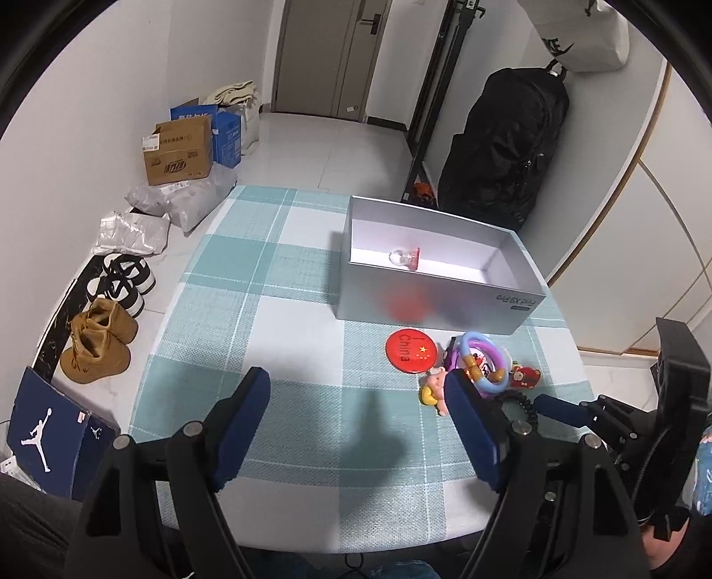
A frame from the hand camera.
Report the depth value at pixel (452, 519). 134mm.
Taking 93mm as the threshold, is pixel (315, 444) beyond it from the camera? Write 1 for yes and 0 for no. 1
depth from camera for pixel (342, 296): 205mm.
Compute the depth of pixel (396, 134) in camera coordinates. 2052mm.
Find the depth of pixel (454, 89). 939mm.
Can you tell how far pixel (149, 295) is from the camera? 660mm.
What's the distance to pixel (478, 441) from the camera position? 73mm.
